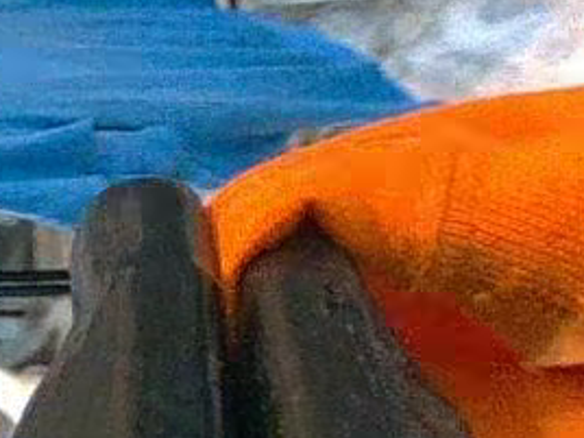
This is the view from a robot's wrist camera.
At what distance from the camera does the spot at (x=380, y=160) appear? Use a full sentence.
=> The distance from the camera to the spot at (x=380, y=160) is 8.4 cm.
For this image, is the spot at (x=565, y=188) less than 6.4 cm away from the camera?
=> No.
Report the depth value at the spot at (x=439, y=164). Use a full sentence.
=> Relative to the camera, the spot at (x=439, y=164) sits at a depth of 8.4 cm.
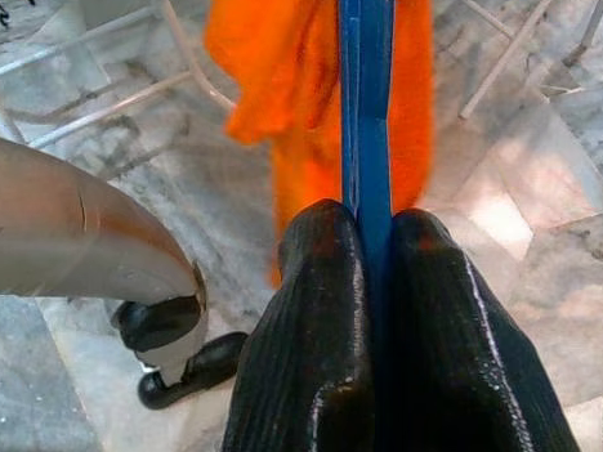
At what distance from the camera does the spot at (x=30, y=70) appear? Use a full sentence.
=> The distance from the camera to the spot at (x=30, y=70) is 121.9 cm.
For this image, is the spot at (x=59, y=357) less than 40 cm away from the camera?
=> No.
Report the depth value at the spot at (x=464, y=88). Use a full sentence.
=> Relative to the camera, the spot at (x=464, y=88) sits at a depth of 113.4 cm.
